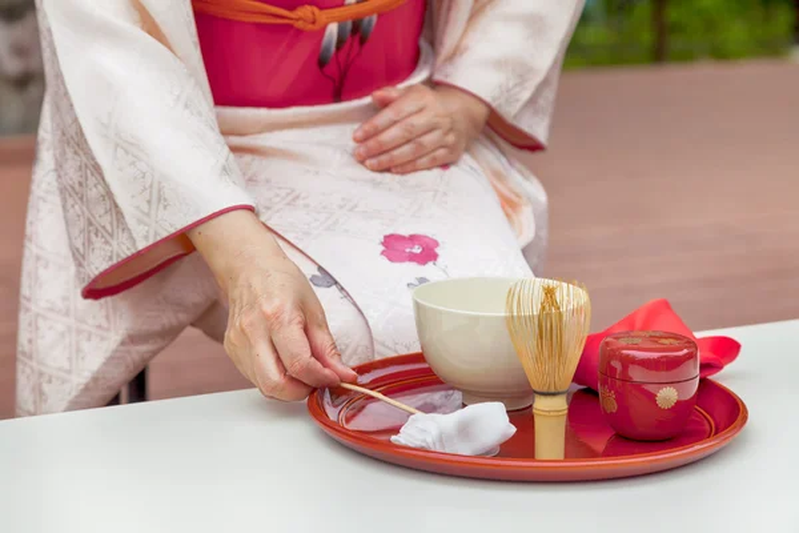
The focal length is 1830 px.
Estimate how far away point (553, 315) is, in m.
1.15
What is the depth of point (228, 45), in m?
1.66
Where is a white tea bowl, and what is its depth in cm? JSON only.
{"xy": [472, 339], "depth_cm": 120.8}
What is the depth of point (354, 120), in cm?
174.0
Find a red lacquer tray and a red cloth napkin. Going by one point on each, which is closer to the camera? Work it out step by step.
Red lacquer tray: at (516, 453), depth: about 117.2 cm
Red cloth napkin: at (662, 323), depth: about 135.4 cm
Compare the depths: 117.2 < 135.4
Closer: red lacquer tray
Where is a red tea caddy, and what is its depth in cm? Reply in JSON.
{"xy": [647, 383], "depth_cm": 116.6}
